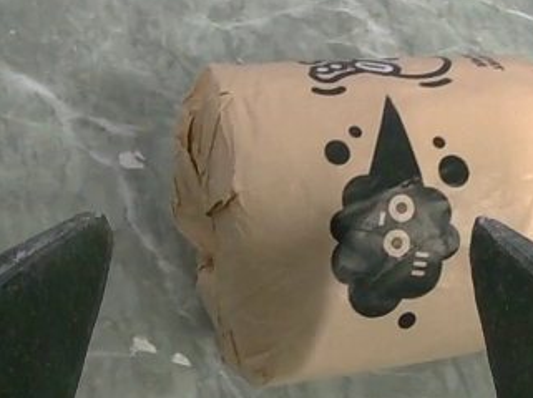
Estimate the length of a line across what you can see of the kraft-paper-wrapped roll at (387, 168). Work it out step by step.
Physical span ≈ 9.7 cm
Opposite edges: (383, 61), (397, 364)
Span in the image = √((397 − 383)² + (364 − 61)²) = 303 px
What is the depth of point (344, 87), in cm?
20.3
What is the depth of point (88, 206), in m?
0.267
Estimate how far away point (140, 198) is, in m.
0.273
